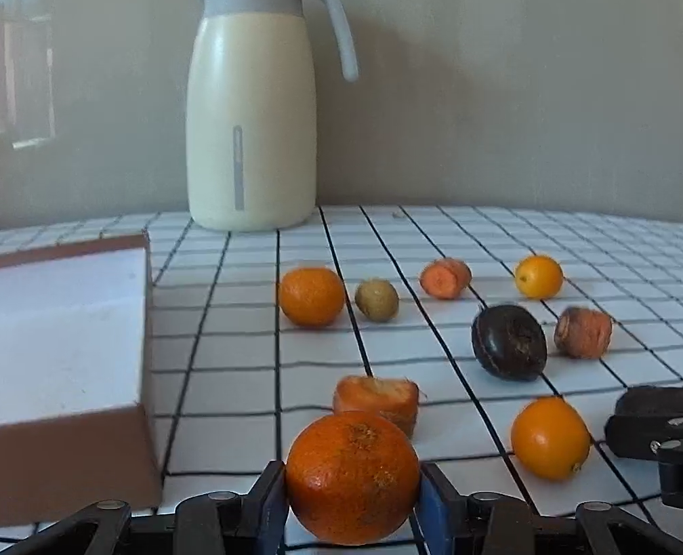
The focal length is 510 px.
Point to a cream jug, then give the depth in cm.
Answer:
[253,108], 44.3 cm

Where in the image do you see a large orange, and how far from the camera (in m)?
[352, 478], 0.114 m

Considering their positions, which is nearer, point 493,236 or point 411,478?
point 411,478

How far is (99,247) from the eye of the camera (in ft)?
1.050

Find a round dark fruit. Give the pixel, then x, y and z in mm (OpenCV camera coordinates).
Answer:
(510,342), at (84, 31, 240)

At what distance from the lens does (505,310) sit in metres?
0.254

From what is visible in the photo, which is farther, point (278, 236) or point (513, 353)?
point (278, 236)

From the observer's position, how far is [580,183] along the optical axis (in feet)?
2.088

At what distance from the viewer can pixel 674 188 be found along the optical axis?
650 mm

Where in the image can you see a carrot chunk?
(376, 403)

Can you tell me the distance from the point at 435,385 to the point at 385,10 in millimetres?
478

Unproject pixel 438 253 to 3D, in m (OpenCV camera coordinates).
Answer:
(0.085, -0.022, 0.439)

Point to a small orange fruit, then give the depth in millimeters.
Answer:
(551, 437), 172 millimeters

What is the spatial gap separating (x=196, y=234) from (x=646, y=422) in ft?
1.384

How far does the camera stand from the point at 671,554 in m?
0.064

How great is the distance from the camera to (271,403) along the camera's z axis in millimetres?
228

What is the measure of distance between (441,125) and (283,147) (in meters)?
0.227

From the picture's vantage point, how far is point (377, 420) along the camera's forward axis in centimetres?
12.8

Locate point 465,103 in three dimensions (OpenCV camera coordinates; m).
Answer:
(0.149, -0.219, 0.590)

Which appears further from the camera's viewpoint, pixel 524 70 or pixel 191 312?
pixel 524 70

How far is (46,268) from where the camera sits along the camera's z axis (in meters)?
0.308

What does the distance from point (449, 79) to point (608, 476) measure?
515 mm
